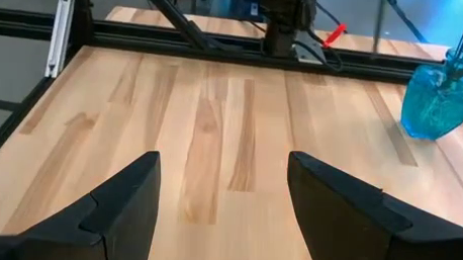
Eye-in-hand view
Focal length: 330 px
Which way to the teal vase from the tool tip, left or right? right
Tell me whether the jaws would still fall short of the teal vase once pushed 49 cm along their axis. no
